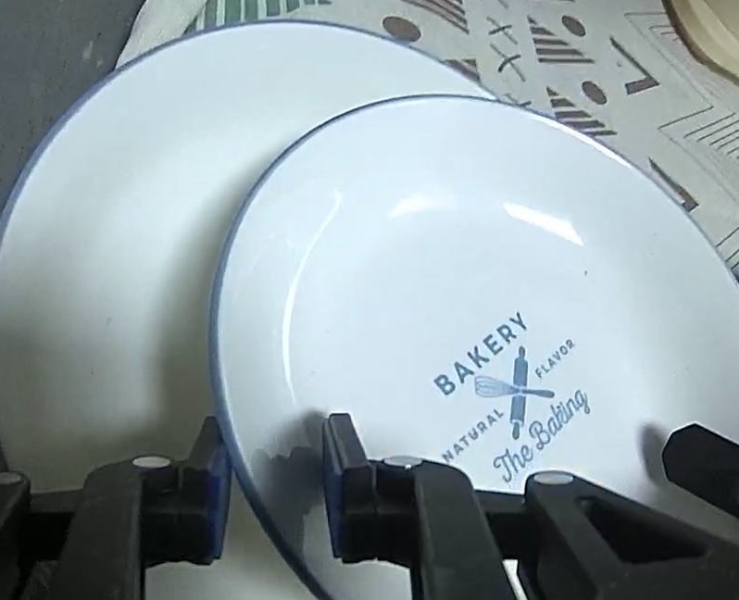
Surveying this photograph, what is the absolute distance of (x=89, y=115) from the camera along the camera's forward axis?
0.528 feet

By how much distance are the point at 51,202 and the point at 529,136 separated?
5.63 inches

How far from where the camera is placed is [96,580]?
0.069 metres

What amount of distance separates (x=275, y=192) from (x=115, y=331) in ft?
0.174

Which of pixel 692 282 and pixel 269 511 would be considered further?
pixel 692 282

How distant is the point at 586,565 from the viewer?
3.01 inches

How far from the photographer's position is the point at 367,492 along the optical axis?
11.4 cm

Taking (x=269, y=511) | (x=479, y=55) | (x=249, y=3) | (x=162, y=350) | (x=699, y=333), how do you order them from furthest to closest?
(x=479, y=55), (x=249, y=3), (x=699, y=333), (x=162, y=350), (x=269, y=511)

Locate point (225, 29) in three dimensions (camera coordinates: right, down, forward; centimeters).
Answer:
(-4.0, -7.7, 18.3)

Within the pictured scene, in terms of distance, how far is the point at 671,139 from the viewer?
0.379 metres

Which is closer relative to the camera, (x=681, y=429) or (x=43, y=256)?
(x=43, y=256)

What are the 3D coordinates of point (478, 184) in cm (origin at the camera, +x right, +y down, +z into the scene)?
(3.4, -3.5, 21.0)

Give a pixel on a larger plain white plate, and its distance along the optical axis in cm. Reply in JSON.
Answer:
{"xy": [125, 243], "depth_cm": 16.5}

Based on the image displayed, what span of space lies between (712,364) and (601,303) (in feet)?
0.145

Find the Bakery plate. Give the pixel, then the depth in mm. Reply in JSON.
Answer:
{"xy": [477, 318], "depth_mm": 201}

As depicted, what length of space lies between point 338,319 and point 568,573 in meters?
0.110

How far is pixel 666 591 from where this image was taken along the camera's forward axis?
0.068m

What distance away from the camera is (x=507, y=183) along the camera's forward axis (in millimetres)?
213

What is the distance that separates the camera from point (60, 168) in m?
0.156
